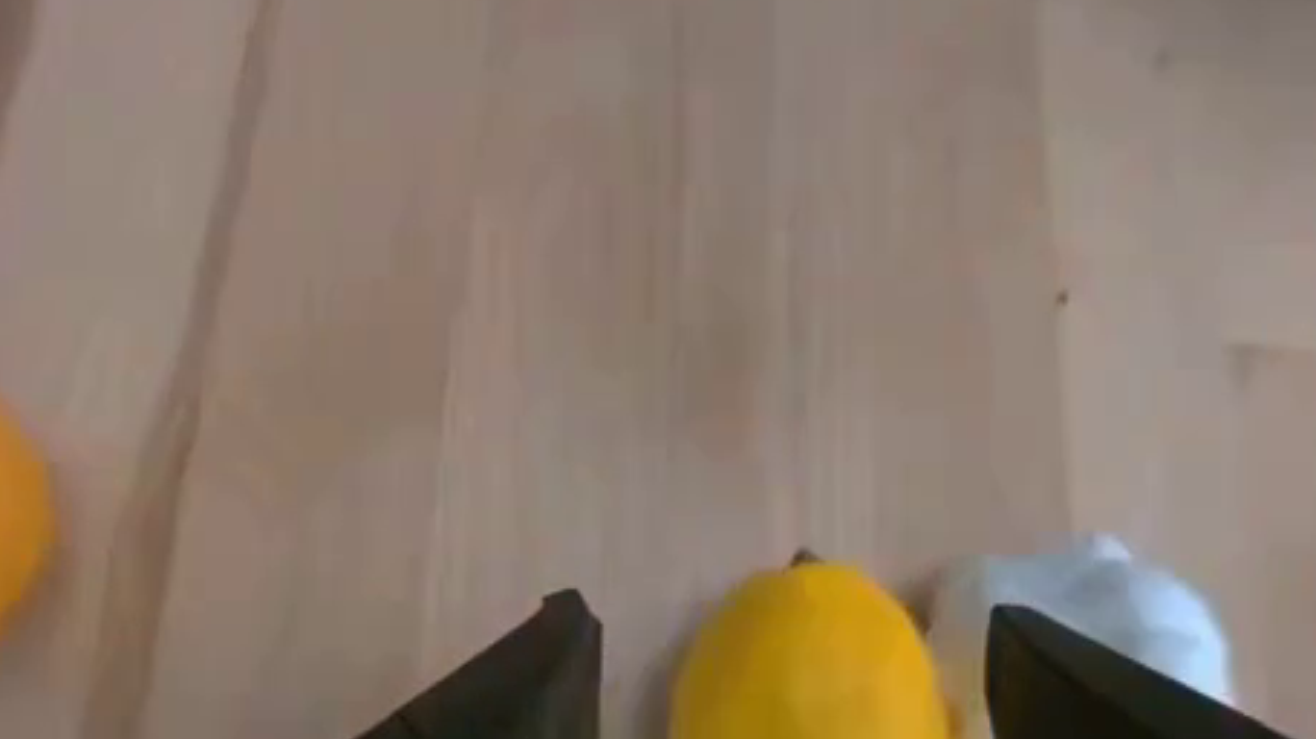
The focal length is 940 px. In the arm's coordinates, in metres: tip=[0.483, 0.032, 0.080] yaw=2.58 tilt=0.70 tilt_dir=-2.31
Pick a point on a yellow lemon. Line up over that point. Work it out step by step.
Yellow lemon: pixel (806, 717)
Where the gripper would land: (735, 684)
Offset right in the image ≈ 0.010 m
Offset up in the image ≈ -0.005 m
Image right, in the arm's axes = (cos(yaw), sin(yaw)) = (cos(2.58), sin(2.58)) = (-0.846, 0.533)
Image up, in the arm's axes = (-sin(yaw), cos(yaw)) = (-0.533, -0.846)
Move = offset right * image right + offset up * image up = 0.010 * (-0.846, 0.533) + (-0.005) * (-0.533, -0.846) = (-0.006, 0.010) m
New position = tip + move = (0.483, 0.032) + (-0.006, 0.010) = (0.477, 0.042) m
Distance to move = sqrt((-0.006)^2 + 0.010^2) = 0.012 m
Lined up already (within 0.02 m)? 0.012 < 0.02, so yes
